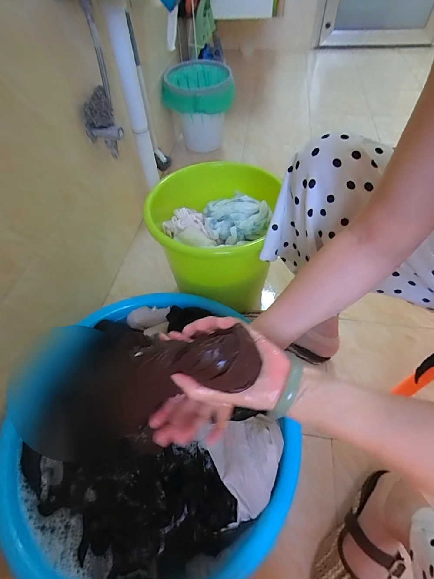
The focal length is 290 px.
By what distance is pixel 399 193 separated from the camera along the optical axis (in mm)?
283

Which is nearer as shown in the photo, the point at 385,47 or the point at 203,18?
the point at 203,18

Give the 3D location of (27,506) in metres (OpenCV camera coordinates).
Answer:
(-0.290, 0.332, 0.446)

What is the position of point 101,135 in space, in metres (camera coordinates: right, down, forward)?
(-0.276, -0.370, 0.700)

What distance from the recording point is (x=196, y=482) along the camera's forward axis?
44.4 centimetres

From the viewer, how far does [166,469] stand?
466 millimetres

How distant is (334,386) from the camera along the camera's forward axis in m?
0.287

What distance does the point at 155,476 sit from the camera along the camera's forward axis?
1.513ft

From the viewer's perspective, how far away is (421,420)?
24.5 cm

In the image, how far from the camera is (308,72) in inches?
78.00

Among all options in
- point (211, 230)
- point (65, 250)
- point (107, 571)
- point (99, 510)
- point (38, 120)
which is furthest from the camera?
point (211, 230)

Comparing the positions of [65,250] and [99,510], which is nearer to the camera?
[99,510]

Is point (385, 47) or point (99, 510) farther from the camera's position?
point (385, 47)

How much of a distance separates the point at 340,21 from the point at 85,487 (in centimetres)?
270.6

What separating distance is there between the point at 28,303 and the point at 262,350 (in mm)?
476

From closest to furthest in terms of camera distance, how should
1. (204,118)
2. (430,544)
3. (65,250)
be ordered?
1. (430,544)
2. (65,250)
3. (204,118)

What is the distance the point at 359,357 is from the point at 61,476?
67.1 centimetres

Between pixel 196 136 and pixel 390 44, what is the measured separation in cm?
171.0

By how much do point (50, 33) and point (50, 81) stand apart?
0.134 m

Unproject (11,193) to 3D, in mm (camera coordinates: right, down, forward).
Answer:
(-349, -163, 495)

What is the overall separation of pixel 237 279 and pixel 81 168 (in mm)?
438

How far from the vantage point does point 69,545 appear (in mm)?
416

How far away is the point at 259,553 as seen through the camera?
15.21 inches
